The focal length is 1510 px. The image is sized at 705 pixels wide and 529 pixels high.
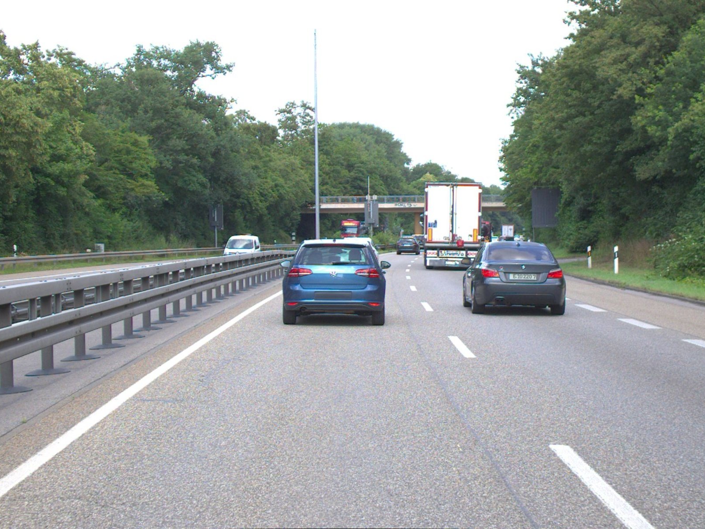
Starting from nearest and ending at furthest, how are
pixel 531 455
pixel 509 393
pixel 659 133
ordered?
pixel 531 455, pixel 509 393, pixel 659 133

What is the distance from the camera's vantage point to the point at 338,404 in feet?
44.8

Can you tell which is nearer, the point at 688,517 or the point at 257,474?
the point at 688,517

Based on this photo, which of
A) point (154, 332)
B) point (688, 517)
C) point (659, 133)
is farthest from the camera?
point (659, 133)

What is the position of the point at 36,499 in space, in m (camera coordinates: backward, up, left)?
(-8.74, -1.35, 1.83)

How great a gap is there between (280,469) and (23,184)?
70.5 meters

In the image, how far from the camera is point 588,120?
62.2 metres

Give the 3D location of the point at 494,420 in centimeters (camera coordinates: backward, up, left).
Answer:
(-1260, -129, -118)

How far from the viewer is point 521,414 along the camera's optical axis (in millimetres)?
13017

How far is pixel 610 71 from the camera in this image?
63307 mm

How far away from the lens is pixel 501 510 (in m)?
8.52

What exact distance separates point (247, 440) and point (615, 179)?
218ft

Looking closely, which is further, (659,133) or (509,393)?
(659,133)

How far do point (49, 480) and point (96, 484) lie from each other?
1.09ft

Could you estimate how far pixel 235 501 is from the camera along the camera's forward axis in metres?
8.76

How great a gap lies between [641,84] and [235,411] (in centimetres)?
4750

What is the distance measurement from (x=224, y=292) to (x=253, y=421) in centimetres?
2268

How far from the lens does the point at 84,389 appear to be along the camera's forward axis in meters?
14.8

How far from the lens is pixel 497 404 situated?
13837mm

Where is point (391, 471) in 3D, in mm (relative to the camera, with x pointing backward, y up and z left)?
(-9920, -1346, -260)

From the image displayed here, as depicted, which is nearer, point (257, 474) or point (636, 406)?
point (257, 474)

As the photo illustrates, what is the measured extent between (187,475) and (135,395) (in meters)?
4.72

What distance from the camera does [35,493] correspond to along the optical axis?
8.86 metres
